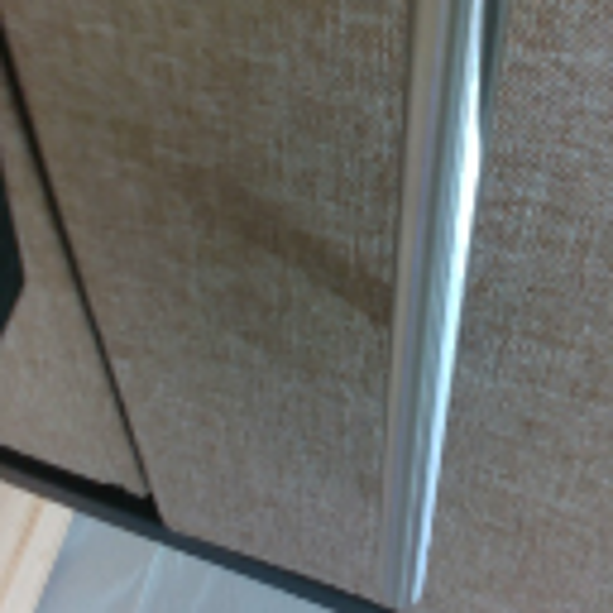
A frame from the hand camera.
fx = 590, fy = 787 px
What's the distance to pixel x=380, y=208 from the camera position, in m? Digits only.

0.128

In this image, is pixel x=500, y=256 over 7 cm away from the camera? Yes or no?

Yes

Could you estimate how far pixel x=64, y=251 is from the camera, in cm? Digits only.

17.9

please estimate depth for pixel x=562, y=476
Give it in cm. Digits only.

15.6

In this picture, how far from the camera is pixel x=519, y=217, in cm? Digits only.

11.8

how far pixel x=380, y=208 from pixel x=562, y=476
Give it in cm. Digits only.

7.6

